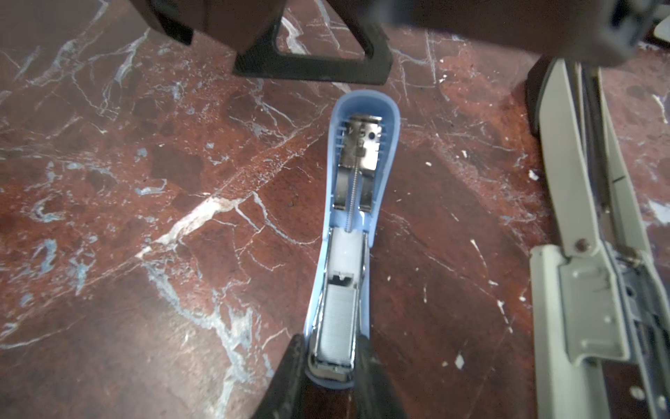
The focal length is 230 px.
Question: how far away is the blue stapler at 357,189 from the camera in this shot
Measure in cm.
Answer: 10.3 cm

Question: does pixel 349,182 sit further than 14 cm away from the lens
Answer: no

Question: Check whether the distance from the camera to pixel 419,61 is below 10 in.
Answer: yes

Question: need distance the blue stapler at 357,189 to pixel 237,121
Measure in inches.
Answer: 3.7 in

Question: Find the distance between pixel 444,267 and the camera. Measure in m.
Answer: 0.121 m

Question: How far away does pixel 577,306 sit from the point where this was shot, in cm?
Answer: 10.1 cm

